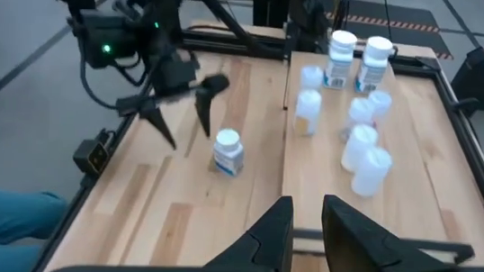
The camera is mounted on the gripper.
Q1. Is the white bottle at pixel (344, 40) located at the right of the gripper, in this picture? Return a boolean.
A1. true

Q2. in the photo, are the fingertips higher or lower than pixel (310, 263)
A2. higher

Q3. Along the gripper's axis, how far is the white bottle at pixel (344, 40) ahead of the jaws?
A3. 16 inches

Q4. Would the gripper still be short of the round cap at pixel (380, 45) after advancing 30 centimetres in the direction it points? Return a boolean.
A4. true

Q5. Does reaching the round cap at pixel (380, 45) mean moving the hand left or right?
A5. right

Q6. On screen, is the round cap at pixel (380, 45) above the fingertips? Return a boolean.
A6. true

